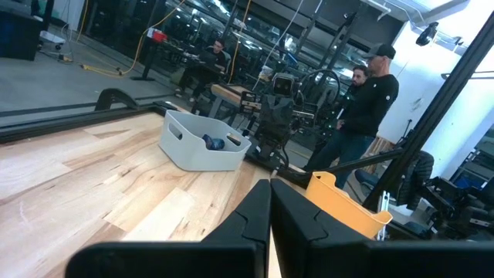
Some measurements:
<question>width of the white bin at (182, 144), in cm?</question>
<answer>19.8</answer>
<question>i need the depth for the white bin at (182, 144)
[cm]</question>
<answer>51.7</answer>
